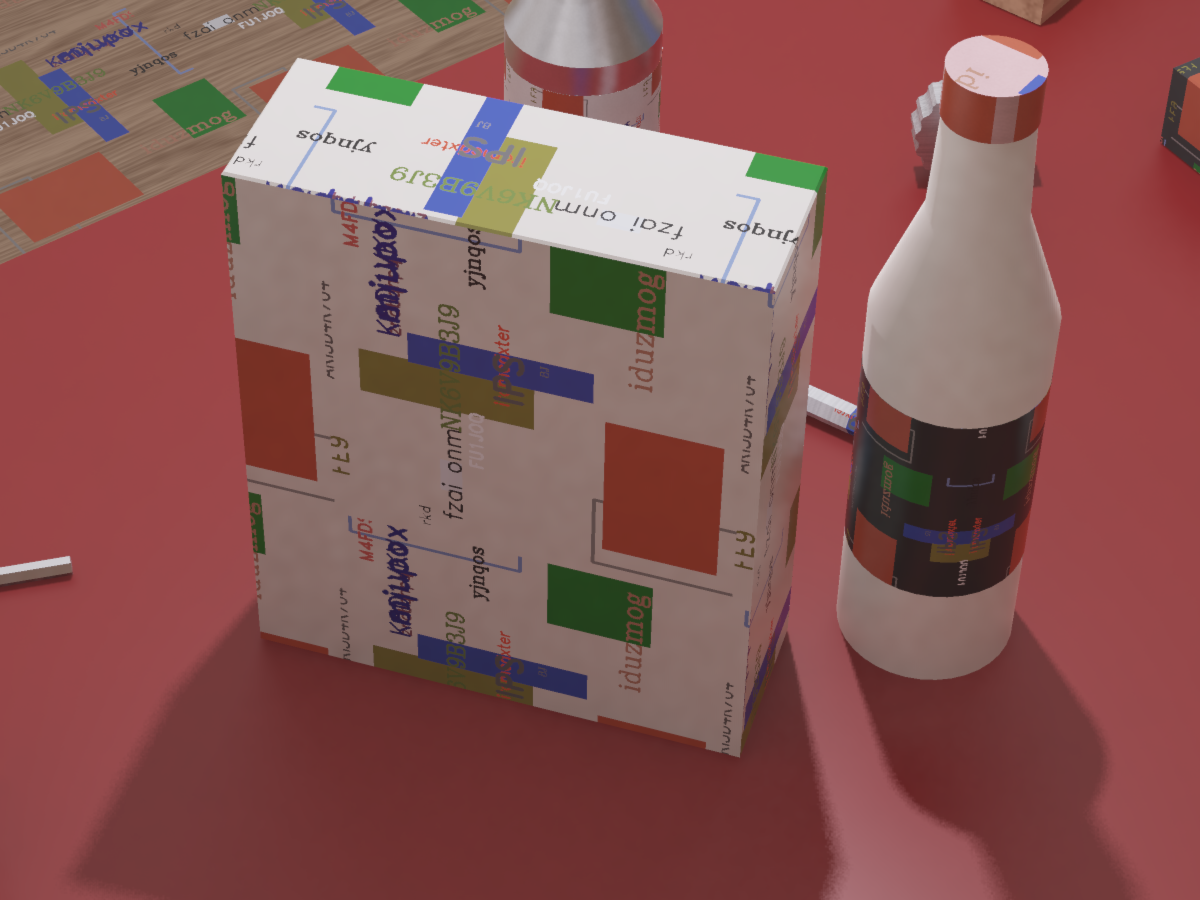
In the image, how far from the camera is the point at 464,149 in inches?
35.56

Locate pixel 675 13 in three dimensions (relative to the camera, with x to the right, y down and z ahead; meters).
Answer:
(0.032, -0.185, 1.297)

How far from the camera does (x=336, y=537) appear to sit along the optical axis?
3.230ft

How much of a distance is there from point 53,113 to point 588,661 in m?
1.472

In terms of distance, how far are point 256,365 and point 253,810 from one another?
0.477ft

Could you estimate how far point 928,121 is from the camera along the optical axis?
119.3 centimetres

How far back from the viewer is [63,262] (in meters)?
1.172

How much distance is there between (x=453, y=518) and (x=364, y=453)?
0.115ft

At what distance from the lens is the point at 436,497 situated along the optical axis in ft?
3.142

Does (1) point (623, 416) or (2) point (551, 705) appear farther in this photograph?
(2) point (551, 705)

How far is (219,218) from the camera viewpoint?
3.913 ft

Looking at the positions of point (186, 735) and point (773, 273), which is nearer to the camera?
point (773, 273)

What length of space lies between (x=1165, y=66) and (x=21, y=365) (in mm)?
490

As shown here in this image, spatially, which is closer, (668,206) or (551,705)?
(668,206)

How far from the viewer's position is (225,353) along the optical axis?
1136mm

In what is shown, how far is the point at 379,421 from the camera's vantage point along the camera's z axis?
37.11 inches

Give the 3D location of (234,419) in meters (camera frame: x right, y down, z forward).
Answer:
(-0.133, -0.011, 1.110)
